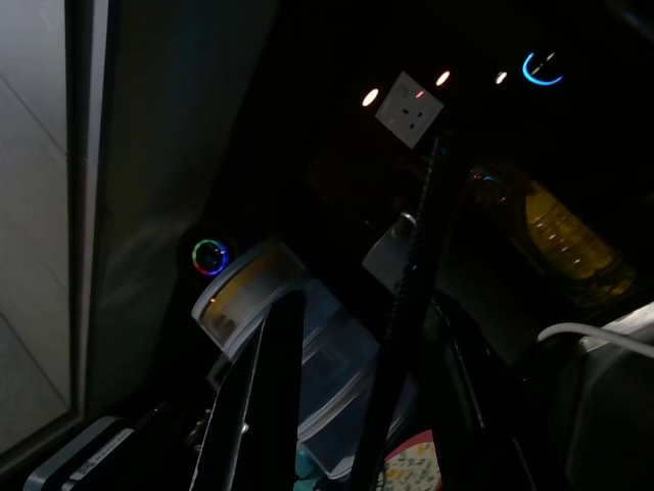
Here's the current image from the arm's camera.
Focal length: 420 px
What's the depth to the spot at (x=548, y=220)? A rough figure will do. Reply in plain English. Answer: The depth is 488 mm.
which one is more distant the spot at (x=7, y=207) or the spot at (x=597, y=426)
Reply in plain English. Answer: That's the spot at (x=7, y=207).
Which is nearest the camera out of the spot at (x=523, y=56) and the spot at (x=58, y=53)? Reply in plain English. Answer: Closer: the spot at (x=58, y=53)
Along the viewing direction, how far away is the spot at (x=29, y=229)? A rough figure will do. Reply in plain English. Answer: Roughly 654 mm from the viewpoint.
